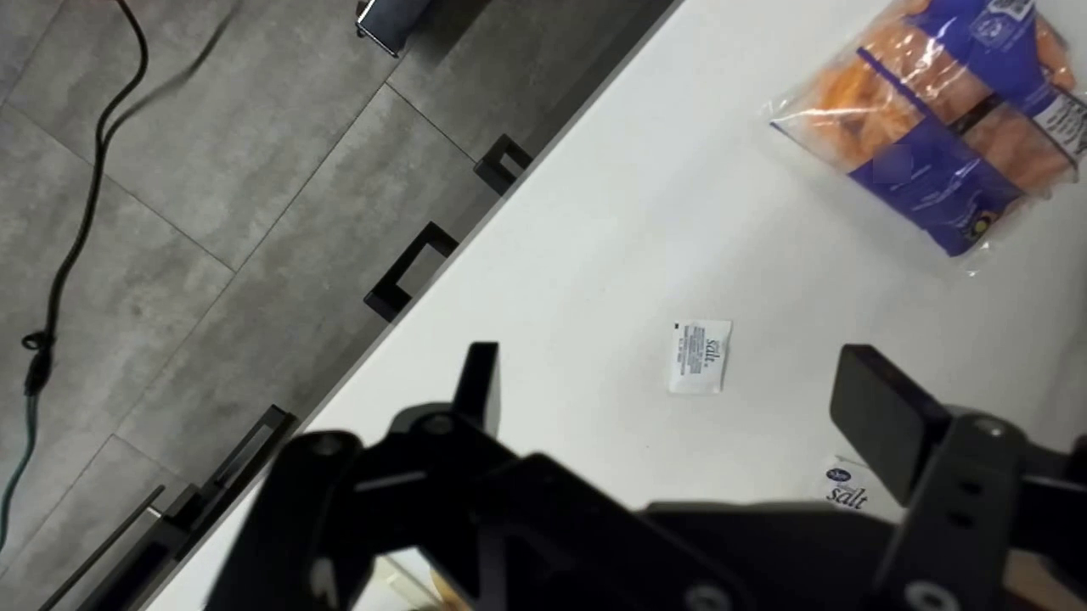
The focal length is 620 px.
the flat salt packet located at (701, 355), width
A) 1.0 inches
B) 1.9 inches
A) 1.0 inches
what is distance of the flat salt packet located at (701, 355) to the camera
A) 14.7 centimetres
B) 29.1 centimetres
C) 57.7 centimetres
B) 29.1 centimetres
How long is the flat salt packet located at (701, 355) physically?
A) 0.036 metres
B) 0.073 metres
A) 0.036 metres
